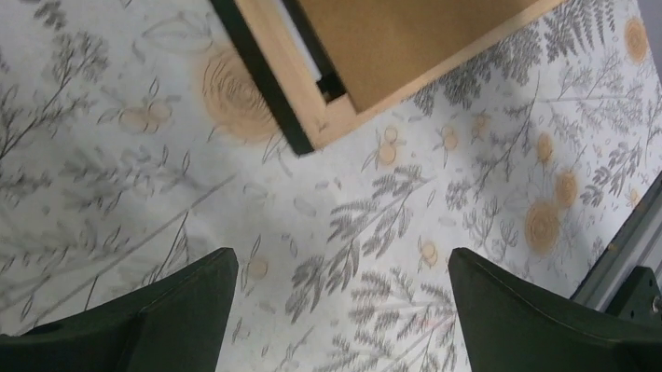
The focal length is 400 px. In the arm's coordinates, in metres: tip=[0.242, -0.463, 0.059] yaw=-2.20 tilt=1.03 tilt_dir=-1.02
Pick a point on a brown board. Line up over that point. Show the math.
Brown board: pixel (393, 20)
Going straight down, the gripper lands at: (295, 245)
Offset right in the image ≈ 0.037 m
Offset up in the image ≈ 0.106 m
Image right, in the arm's axes = (cos(yaw), sin(yaw)) = (cos(-2.20), sin(-2.20)) = (-0.589, -0.808)
Image up, in the arm's axes = (-sin(yaw), cos(yaw)) = (0.808, -0.589)
Move = offset right · image right + offset up · image up = 0.037 · (-0.589, -0.808) + 0.106 · (0.808, -0.589) = (0.064, -0.092) m
Goal = tip + move = (0.242, -0.463) + (0.064, -0.092) = (0.306, -0.555) m
Length of the move = √(0.064² + (-0.092)²) = 0.112 m
Lined up before moving (within 0.02 m)? 0.112 ≥ 0.02, so no
